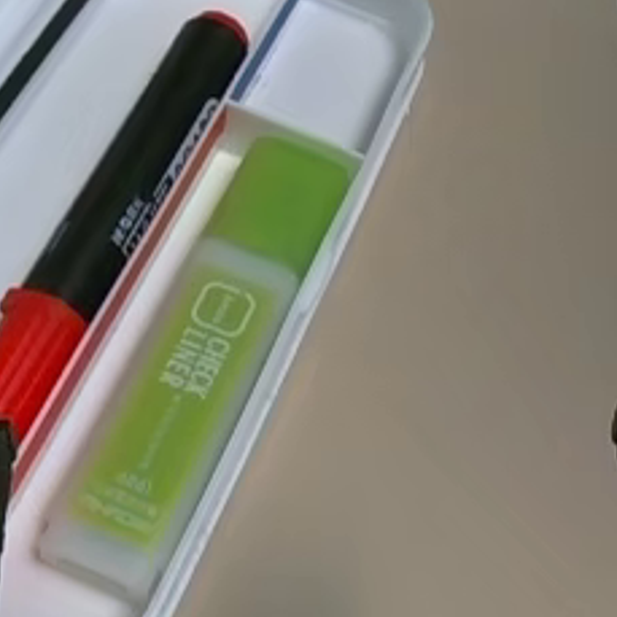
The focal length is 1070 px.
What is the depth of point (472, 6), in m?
0.309
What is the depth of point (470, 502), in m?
0.230
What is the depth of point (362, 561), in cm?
21.9
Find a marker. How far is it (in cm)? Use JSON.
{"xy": [52, 305], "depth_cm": 22.0}
